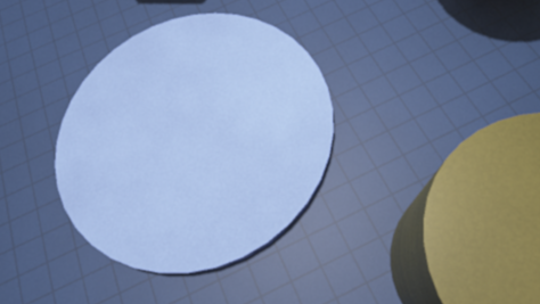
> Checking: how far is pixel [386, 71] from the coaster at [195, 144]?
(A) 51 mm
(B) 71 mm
B
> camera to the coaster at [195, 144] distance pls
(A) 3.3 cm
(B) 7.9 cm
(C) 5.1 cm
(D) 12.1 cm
D
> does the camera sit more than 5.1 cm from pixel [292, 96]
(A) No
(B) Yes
B
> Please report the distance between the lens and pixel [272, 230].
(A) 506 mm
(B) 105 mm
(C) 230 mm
B
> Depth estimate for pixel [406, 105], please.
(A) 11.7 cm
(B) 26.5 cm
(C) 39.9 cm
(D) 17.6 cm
A
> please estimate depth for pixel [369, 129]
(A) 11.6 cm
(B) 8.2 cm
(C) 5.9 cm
A
